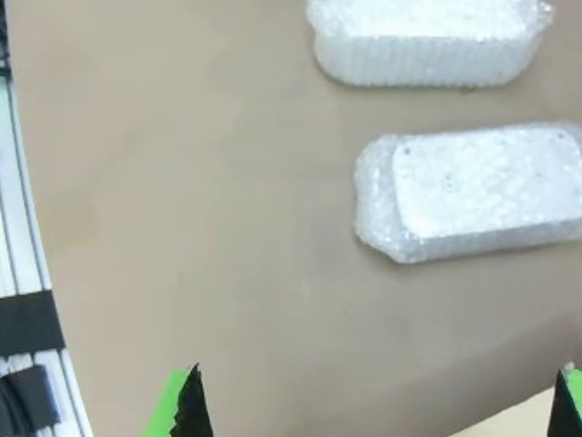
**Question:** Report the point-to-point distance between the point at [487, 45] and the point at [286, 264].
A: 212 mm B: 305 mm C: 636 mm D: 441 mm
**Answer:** A

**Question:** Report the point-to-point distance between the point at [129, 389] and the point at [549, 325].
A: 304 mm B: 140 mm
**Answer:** A

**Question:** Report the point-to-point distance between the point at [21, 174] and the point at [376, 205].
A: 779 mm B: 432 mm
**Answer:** B

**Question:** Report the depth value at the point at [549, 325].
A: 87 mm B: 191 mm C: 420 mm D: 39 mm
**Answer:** C

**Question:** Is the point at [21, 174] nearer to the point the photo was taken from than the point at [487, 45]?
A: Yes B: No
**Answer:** B

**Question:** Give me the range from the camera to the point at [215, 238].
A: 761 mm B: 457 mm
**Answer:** B

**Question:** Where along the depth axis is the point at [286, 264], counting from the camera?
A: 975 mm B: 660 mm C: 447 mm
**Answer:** C

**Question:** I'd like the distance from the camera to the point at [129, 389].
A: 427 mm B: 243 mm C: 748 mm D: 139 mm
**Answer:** A

